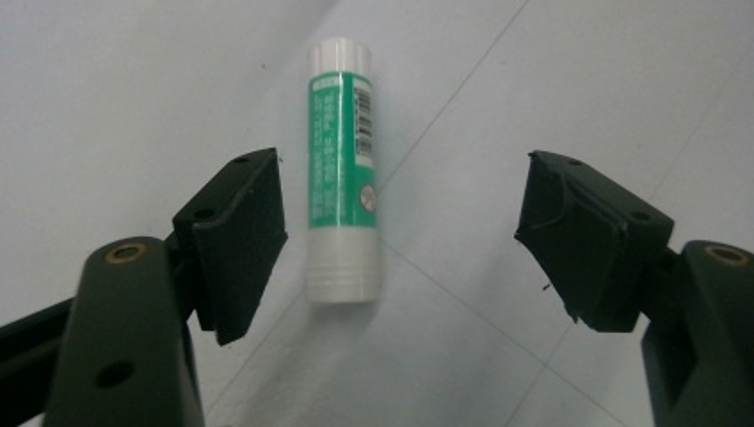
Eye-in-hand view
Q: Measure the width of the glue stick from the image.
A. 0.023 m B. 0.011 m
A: A. 0.023 m
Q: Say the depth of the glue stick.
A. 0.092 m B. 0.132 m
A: B. 0.132 m
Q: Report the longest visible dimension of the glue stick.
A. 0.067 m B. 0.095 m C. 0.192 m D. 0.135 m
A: B. 0.095 m
